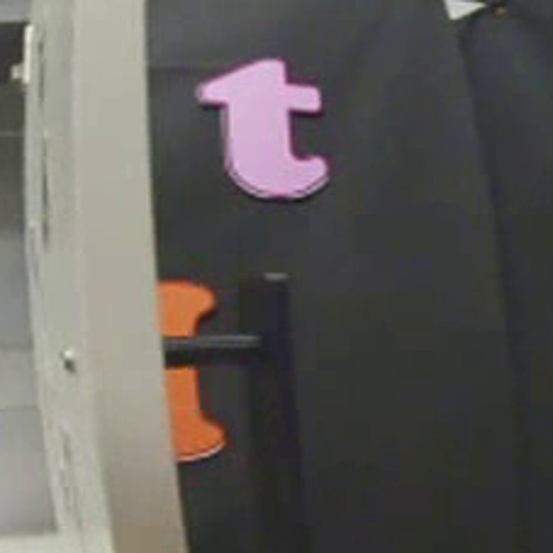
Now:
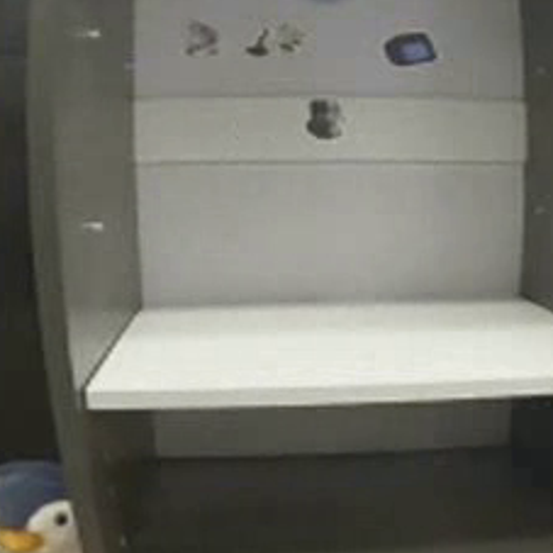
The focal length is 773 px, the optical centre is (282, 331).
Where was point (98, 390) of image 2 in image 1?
out of view
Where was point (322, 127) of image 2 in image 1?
out of view
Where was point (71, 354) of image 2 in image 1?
out of view
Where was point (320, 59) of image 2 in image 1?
out of view
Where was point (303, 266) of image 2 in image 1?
out of view
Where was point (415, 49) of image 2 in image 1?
out of view
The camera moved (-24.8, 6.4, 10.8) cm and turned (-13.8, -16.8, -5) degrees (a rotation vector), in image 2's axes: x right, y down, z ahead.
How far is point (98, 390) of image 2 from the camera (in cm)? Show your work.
Same point in image 1: out of view, so can't triangulate
Depth by eye ~ 51.4 cm
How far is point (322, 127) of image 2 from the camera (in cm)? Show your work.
Same point in image 1: out of view, so can't triangulate
Depth by eye ~ 76.9 cm
